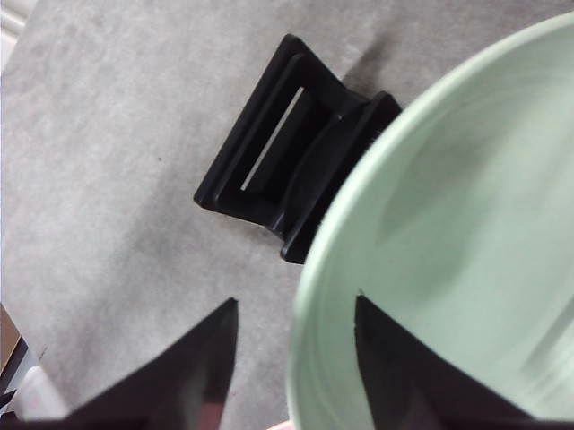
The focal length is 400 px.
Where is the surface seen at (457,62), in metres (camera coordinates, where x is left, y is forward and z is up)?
(-0.106, 0.264, 0.099)

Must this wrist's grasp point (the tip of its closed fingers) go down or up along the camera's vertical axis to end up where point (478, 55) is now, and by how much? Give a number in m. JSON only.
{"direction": "up", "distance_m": 0.068}

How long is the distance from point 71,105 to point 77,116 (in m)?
0.02

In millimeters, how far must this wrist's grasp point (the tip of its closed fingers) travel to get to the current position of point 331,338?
17

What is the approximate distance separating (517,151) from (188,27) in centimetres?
34.3

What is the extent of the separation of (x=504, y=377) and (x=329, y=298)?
116mm

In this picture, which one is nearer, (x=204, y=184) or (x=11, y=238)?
(x=204, y=184)

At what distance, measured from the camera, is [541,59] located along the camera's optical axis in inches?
4.41

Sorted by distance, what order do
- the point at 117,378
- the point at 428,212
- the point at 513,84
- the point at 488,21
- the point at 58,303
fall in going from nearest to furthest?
the point at 513,84, the point at 428,212, the point at 488,21, the point at 117,378, the point at 58,303

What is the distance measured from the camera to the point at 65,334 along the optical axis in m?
0.41

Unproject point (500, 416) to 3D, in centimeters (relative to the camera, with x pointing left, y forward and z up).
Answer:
(-3.3, 6.5, -3.3)

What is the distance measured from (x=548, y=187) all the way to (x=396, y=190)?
0.239ft

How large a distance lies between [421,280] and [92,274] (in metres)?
0.35

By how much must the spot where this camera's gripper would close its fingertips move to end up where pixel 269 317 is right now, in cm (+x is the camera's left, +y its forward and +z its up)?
(1.9, 18.0, -4.8)

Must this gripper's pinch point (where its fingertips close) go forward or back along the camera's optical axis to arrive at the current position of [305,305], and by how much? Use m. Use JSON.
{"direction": "back", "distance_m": 0.020}

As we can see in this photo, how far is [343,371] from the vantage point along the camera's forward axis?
140 mm

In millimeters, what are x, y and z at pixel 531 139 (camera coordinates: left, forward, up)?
(-84, 145, 27)

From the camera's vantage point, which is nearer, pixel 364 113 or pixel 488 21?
pixel 364 113

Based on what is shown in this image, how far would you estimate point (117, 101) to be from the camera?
426 millimetres

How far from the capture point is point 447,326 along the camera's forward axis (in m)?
0.17

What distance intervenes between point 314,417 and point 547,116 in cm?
12.7

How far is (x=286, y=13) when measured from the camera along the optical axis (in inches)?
13.26

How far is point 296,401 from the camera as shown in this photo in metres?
0.12

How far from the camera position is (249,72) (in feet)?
1.14

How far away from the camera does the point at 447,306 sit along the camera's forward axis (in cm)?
17.0

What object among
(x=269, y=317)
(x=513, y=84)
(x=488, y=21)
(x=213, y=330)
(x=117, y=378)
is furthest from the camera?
(x=117, y=378)

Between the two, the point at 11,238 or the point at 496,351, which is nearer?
the point at 496,351
